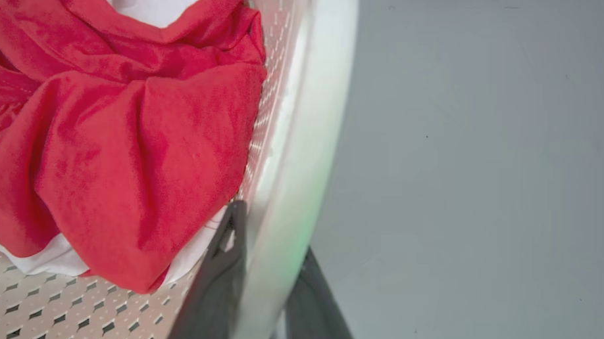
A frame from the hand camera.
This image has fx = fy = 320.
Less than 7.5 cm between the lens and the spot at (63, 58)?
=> No.
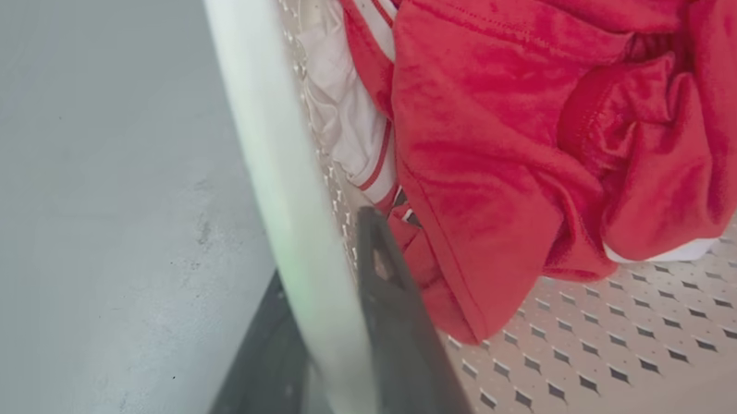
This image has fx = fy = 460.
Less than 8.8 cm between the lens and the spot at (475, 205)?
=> No.
